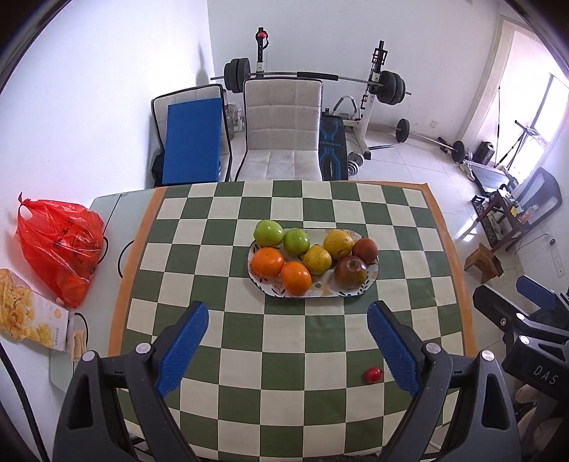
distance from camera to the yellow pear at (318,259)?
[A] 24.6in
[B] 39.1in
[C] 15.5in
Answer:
[C] 15.5in
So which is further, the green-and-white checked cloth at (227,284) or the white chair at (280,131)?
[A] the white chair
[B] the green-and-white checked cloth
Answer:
[A] the white chair
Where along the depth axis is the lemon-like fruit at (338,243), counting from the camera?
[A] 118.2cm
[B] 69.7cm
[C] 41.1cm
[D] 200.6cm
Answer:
[C] 41.1cm
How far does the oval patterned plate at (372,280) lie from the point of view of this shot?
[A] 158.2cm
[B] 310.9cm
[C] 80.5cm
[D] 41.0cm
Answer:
[D] 41.0cm
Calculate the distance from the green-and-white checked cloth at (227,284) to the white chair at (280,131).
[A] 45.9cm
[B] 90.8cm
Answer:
[B] 90.8cm
